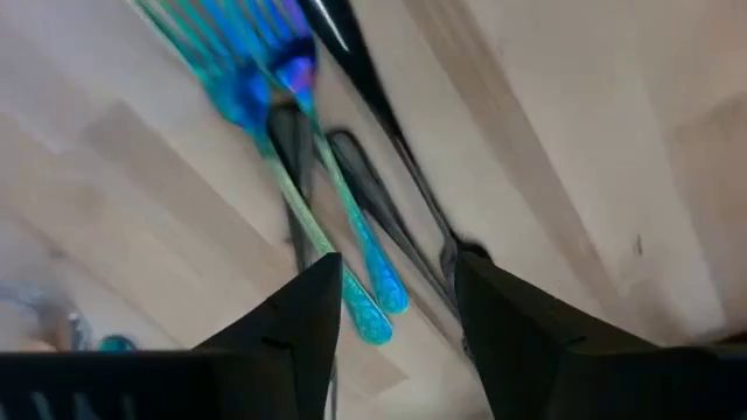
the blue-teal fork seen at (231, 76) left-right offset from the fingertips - left: 3 in
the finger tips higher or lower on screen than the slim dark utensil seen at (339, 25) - lower
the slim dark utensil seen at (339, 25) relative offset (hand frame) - left: 1 in; up: 3 in; forward: 3 in
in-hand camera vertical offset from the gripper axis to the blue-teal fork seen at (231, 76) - up: 2 in
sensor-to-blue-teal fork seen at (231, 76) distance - 6 in
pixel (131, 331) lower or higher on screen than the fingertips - lower
